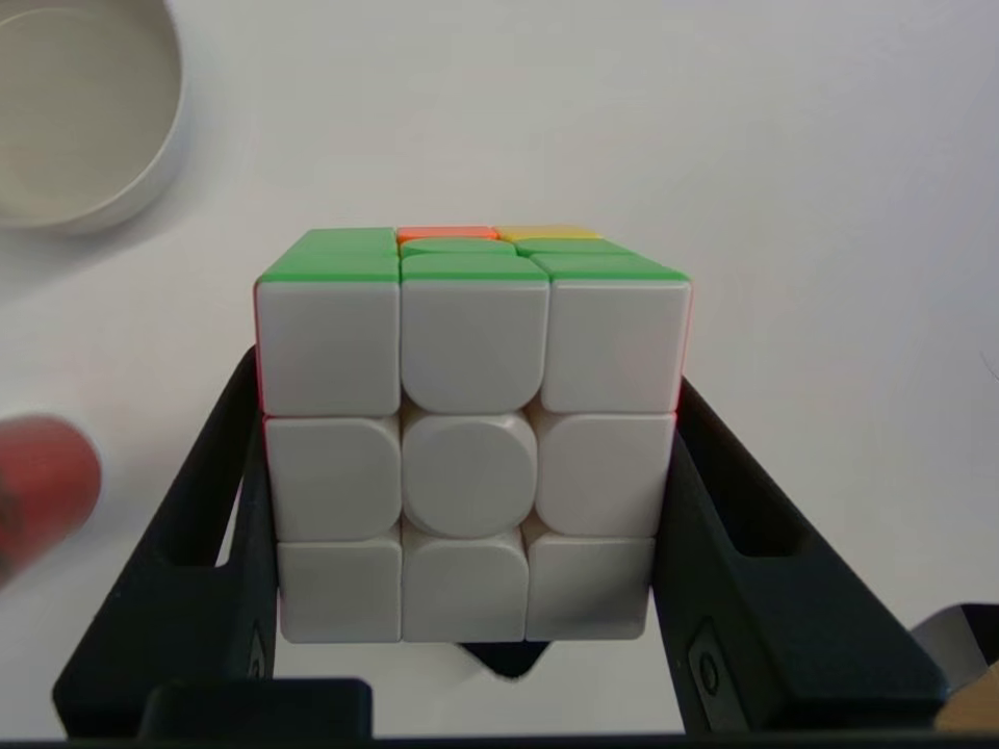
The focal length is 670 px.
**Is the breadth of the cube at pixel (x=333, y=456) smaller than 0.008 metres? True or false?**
false

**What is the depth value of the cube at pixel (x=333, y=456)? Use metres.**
around 0.099 metres

